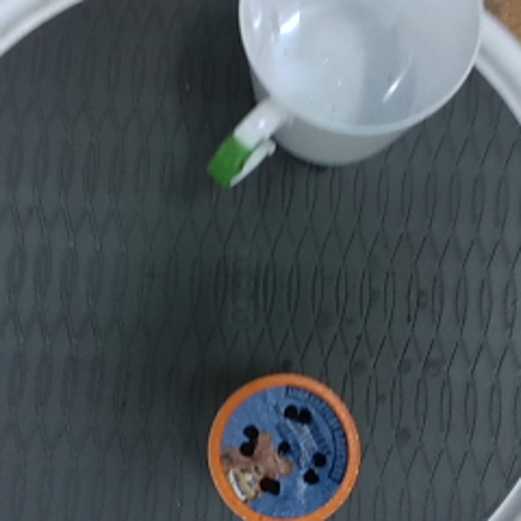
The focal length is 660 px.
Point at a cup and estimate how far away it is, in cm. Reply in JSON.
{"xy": [357, 77], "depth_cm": 26.7}
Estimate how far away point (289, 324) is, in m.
0.268
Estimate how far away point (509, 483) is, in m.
0.266
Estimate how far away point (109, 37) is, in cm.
27.3
